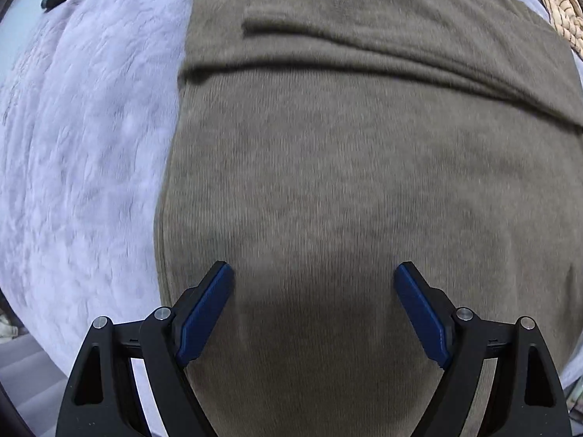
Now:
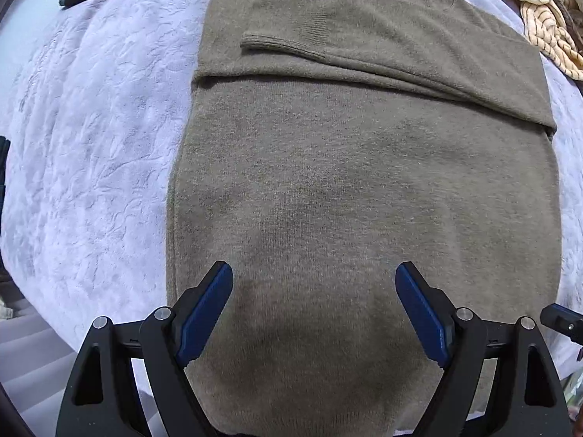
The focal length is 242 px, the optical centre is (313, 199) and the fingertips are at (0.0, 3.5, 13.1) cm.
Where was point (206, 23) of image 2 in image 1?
[196, 2]
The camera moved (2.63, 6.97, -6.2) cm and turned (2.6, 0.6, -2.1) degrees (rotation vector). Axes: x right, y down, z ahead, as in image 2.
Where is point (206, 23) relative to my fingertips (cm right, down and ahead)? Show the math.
Same point in image 1: (196, 2)
Lens distortion: too large to triangulate
Depth by eye ≈ 18.1 cm
Right of the camera ≈ -10.9 cm
Down from the camera ≈ -18.0 cm
Offset = (right, down, depth) − fingertips = (-10.9, -18.0, 18.1) − (0.0, 3.5, 13.1) = (-10.9, -21.5, 5.0) cm
Between the fingers? no
